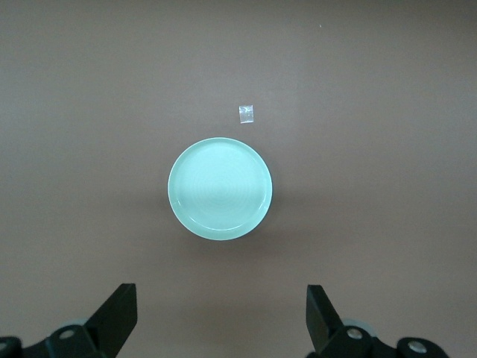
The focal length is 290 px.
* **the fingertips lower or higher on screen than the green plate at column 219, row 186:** lower
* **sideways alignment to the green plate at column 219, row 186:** left: 2.9 cm
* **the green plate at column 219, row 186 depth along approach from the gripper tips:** 36.3 cm
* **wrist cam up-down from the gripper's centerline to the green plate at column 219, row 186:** up: 2.2 cm
